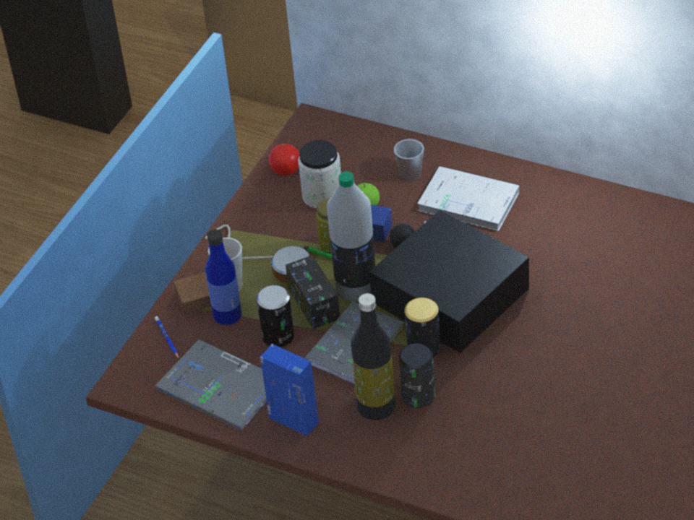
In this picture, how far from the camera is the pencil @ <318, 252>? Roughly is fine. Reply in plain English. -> Depth: 4.0 m.
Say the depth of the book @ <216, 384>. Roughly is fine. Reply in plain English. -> That's 3.8 m.
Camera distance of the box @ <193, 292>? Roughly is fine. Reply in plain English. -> I'd estimate 3.9 m.
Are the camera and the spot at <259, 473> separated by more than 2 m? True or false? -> True
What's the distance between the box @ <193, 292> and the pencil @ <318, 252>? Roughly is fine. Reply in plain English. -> It comes to 0.3 m.
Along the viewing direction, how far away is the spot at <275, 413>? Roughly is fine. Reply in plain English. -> The depth is 3.7 m.
